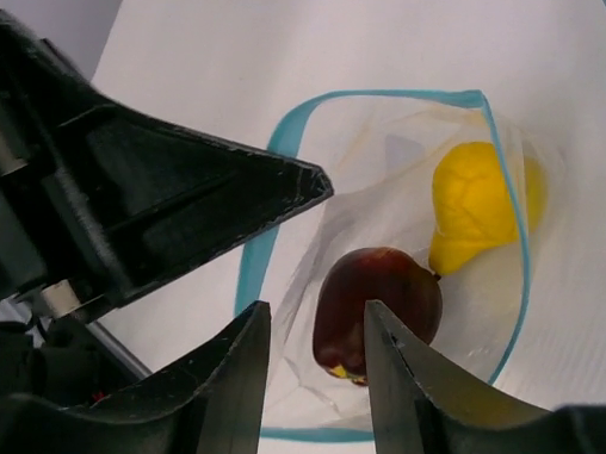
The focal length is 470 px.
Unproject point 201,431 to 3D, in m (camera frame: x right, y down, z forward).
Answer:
(-0.014, 0.029, 0.064)

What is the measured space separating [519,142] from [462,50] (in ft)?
0.290

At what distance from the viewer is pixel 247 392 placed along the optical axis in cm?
10.2

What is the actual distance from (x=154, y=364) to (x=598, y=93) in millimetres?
432

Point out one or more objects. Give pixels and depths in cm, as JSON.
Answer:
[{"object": "table", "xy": [424, 28], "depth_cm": 35.8}]

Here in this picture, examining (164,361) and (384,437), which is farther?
(164,361)

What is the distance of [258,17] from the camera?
1.533ft

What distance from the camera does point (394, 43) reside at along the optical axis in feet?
1.218

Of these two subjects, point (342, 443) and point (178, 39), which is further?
point (178, 39)

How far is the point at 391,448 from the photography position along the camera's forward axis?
9.1cm

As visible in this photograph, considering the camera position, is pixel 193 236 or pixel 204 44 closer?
pixel 193 236

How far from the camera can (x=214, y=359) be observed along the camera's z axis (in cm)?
9.4

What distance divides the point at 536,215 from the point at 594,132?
6.1 centimetres

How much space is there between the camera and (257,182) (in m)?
0.169

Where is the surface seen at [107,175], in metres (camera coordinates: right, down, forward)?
(-0.064, -0.017, 0.158)

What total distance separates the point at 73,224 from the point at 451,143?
0.258 meters

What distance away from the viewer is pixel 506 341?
28.2cm

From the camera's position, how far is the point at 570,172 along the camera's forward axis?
0.917 ft
